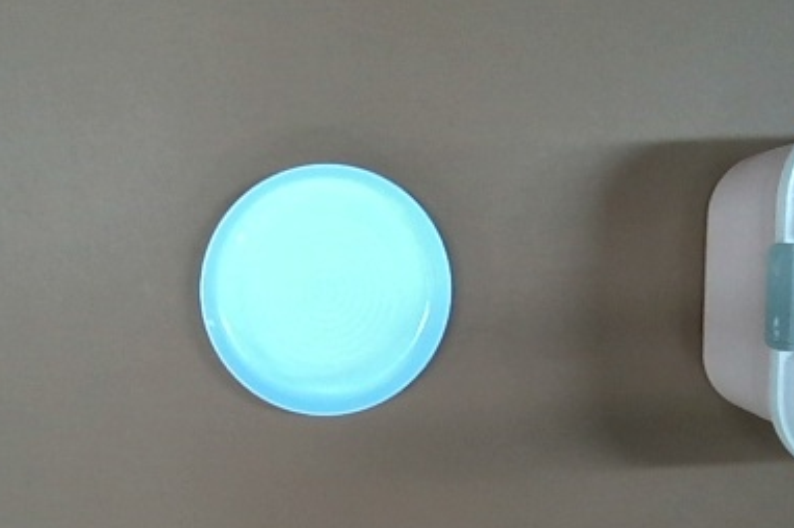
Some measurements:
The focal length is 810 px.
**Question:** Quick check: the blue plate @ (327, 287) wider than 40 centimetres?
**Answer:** no

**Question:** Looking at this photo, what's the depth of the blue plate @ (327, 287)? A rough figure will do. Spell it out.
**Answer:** sixty-one centimetres

